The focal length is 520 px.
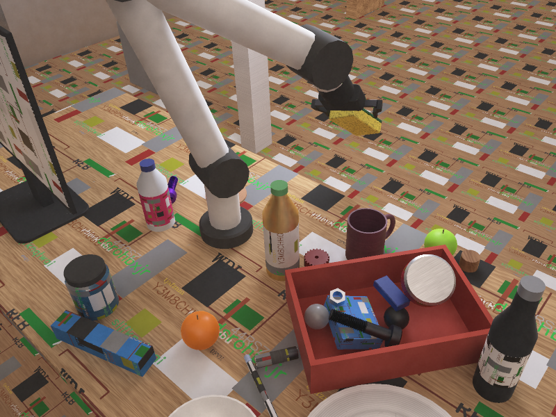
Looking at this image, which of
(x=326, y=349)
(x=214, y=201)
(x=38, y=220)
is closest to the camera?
(x=326, y=349)

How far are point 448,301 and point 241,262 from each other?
400 mm

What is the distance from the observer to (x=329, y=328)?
903 millimetres

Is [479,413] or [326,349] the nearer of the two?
[479,413]

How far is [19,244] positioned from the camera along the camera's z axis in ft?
3.632

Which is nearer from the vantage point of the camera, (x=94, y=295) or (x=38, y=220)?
(x=94, y=295)

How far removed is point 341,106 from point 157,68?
39.6cm

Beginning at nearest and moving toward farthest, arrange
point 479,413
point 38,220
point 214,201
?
1. point 479,413
2. point 214,201
3. point 38,220

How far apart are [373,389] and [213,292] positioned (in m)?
0.346

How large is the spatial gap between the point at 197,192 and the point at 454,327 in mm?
643

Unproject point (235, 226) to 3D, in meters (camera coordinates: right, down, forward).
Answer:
(-0.087, 0.038, 1.073)

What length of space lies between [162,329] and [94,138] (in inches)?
28.68

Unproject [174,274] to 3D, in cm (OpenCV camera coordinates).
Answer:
(-20.3, 13.1, 102.1)

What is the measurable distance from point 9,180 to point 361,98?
891 mm

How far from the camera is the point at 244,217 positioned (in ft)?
3.591

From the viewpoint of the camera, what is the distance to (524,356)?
2.343 ft

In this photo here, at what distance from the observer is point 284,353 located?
2.776 feet

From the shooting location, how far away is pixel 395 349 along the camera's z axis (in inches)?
30.71

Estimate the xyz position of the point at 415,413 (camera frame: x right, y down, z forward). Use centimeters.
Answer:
(20.3, 30.3, 76.8)

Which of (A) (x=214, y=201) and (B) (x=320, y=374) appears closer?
(B) (x=320, y=374)

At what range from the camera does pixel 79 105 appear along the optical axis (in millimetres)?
1598

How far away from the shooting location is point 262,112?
236.2cm

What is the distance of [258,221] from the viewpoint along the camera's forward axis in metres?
1.138
